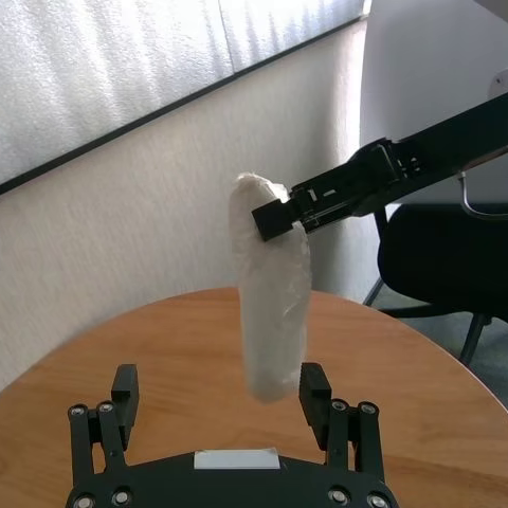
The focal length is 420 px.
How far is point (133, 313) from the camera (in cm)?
63.9
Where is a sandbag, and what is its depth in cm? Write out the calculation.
Pixel: (274, 307)
Edge pixels: (239, 289), (310, 282)
Size in the image = sqrt((310 - 239)**2 + (289 - 282)**2) = 71 px
Actual size ~ 4.0 cm
Distance from the camera = focal length * actual size / size in the image = 420 * 4.0 / 71 = 23.7 cm
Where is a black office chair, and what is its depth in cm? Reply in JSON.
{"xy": [452, 266], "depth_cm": 98.9}
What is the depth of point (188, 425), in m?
0.429
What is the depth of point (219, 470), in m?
0.108
